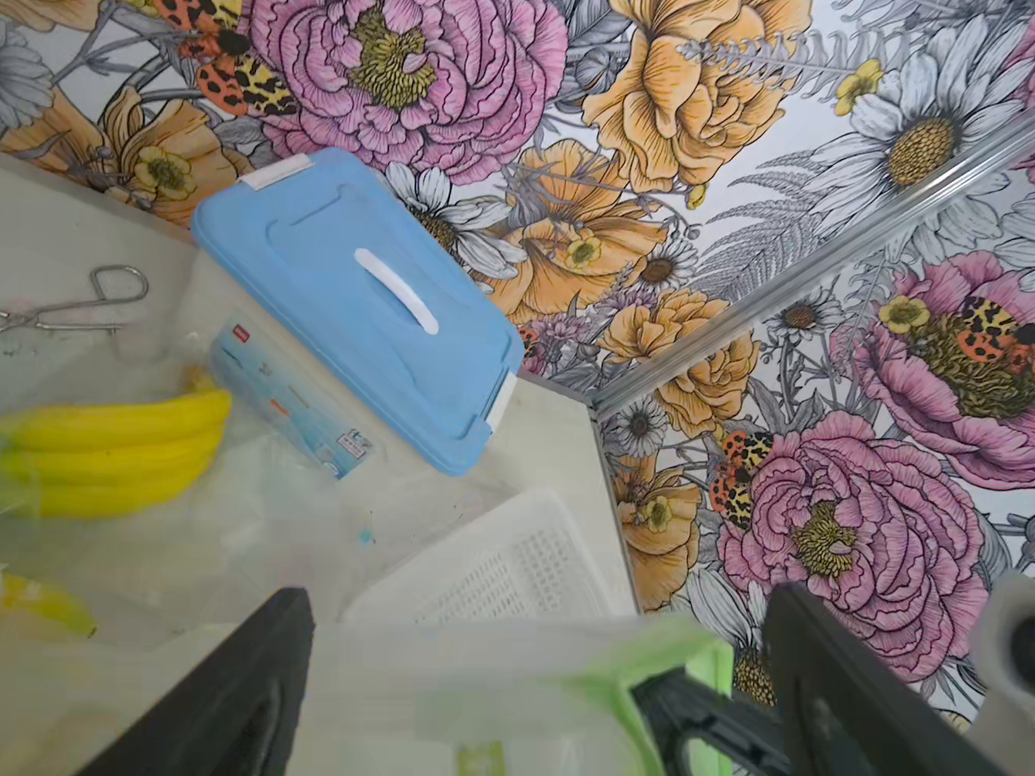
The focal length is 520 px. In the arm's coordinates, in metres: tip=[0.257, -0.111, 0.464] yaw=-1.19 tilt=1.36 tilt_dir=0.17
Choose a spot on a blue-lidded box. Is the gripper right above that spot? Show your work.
Blue-lidded box: at (356, 310)
Spot straight below the gripper: below the picture
Error right in the picture ≈ 0.034 m
Error up in the picture ≈ 0.333 m
Picture right, in the arm's axes = (cos(yaw), sin(yaw)) = (cos(-1.19), sin(-1.19)) = (0.372, -0.928)
Picture up, in the arm's axes = (-sin(yaw), cos(yaw)) = (0.928, 0.372)
Move = error right · picture right + error up · picture up = 0.034 · (0.372, -0.928) + 0.333 · (0.928, 0.372) = (0.322, 0.092) m
Target = tip + move = (0.257, -0.111) + (0.322, 0.092) = (0.579, -0.019) m
Distance to move = √(0.322² + 0.092²) = 0.335 m
Lined up (within 0.02 m)? 0.335 ≥ 0.02, so no
